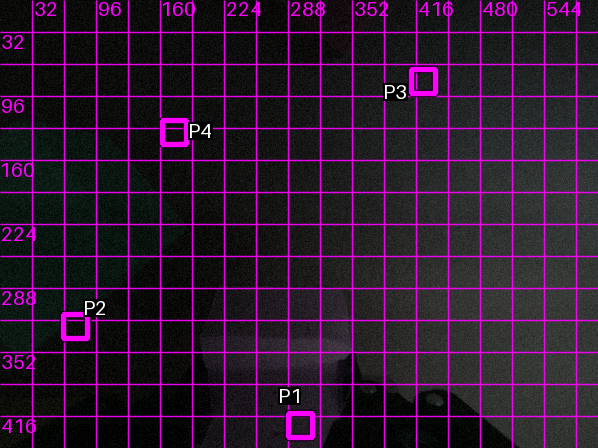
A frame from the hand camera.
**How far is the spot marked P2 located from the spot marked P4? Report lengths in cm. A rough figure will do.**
12

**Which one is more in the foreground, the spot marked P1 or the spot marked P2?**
spot marked P1

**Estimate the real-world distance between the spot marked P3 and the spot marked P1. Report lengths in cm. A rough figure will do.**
16

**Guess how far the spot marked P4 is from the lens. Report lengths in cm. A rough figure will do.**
17

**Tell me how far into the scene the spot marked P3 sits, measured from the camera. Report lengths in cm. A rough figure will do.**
18

